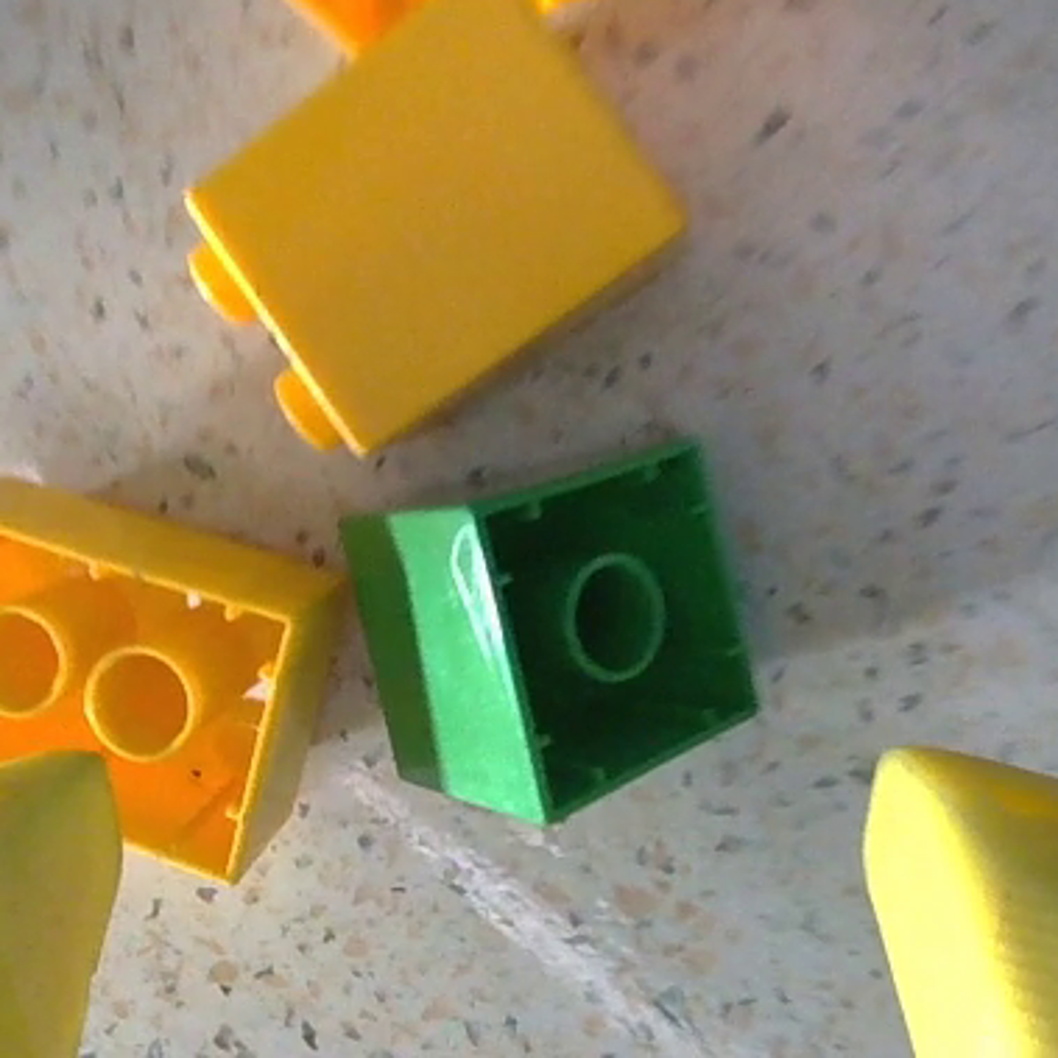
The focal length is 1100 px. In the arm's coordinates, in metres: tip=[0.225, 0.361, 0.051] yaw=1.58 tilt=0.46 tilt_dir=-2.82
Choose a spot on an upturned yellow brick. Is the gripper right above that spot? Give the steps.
Upturned yellow brick: at (93, 665)
Going straight down, the gripper lands at: (506, 761)
Gap right in the picture ≈ -0.049 m
Gap up in the picture ≈ 0.004 m
Picture right, in the arm's axes = (cos(yaw), sin(yaw)) = (cos(1.58), sin(1.58)) = (-0.009, 1.000)
Picture up, in the arm's axes = (-sin(yaw), cos(yaw)) = (-1.000, -0.009)
Move = gap right * picture right + gap up * picture up = -0.049 * (-0.009, 1.000) + 0.004 * (-1.000, -0.009) = (-0.004, -0.049) m
Target = tip + move = (0.225, 0.361) + (-0.004, -0.049) = (0.221, 0.312) m
Length of the move = sqrt((-0.004)^2 + (-0.049)^2) = 0.049 m
Lined up (within 0.02 m)? 0.049 >= 0.02, so no
